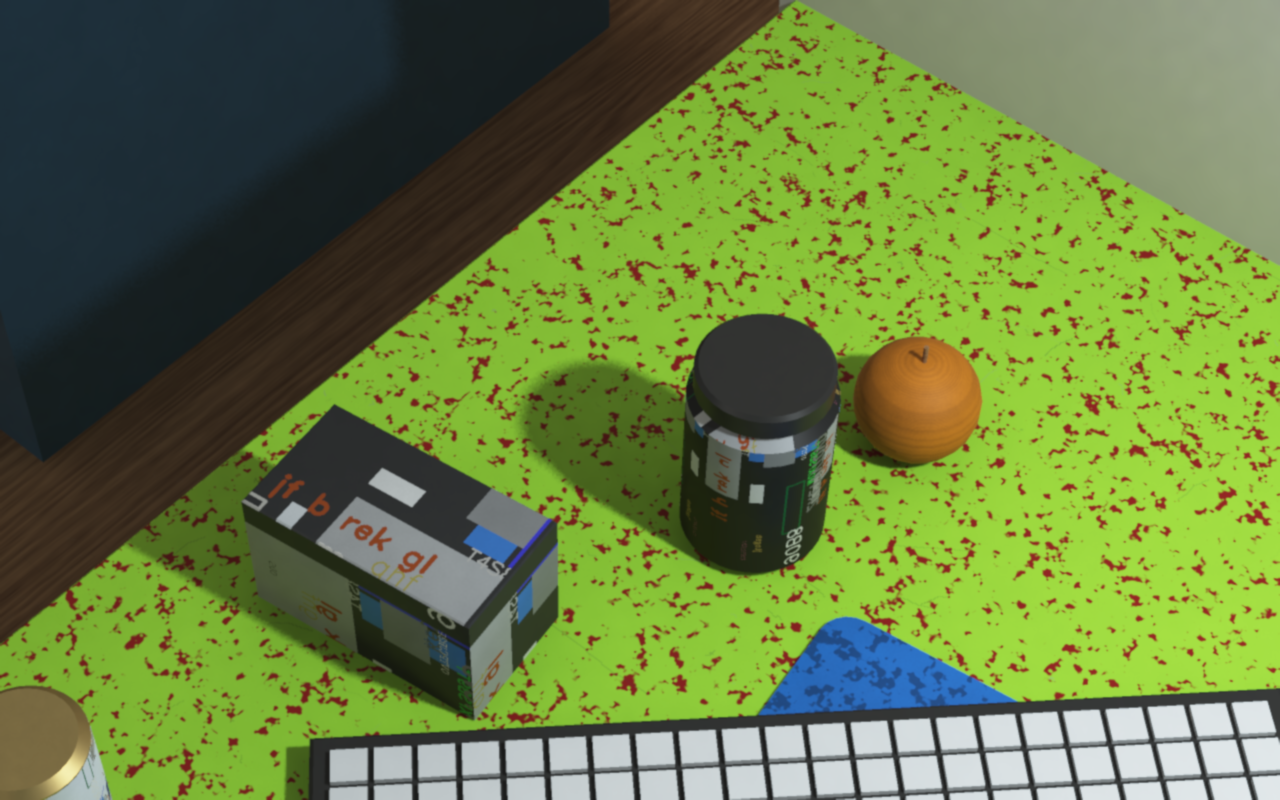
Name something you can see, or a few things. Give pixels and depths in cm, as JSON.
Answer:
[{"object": "box", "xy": [404, 559], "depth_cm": 101.7}]

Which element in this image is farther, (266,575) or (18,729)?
(266,575)

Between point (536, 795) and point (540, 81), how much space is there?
1.460m

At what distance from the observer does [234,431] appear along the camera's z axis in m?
2.079

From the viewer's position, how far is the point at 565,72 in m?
2.389

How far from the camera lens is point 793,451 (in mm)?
1033

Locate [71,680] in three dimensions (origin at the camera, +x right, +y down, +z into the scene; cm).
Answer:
(-25.7, 12.7, 106.1)

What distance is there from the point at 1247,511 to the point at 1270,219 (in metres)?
0.177

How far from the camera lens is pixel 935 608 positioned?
1096 mm

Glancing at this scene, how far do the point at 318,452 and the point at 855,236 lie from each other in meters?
0.343

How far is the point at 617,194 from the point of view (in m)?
1.266

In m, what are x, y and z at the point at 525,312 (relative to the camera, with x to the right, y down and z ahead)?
(-0.059, -0.045, 1.210)

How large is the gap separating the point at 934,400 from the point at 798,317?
0.408ft

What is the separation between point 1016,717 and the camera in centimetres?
103.9

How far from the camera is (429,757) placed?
1.017 metres

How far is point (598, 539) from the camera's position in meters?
1.118

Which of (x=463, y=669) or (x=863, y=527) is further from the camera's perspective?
(x=863, y=527)

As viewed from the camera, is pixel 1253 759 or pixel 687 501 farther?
pixel 687 501
